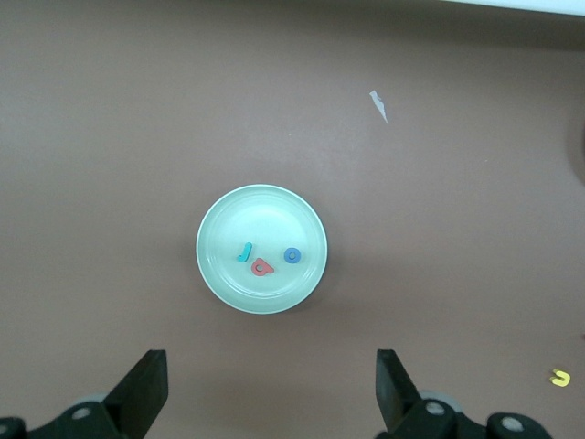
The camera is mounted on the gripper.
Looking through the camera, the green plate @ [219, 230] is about 55.5 cm away.
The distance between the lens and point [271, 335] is 57.4 cm.
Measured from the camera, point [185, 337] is 57.8 cm away.
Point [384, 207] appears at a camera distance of 55.4 cm.
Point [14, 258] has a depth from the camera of 57.5 cm.
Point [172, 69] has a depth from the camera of 54.4 cm.
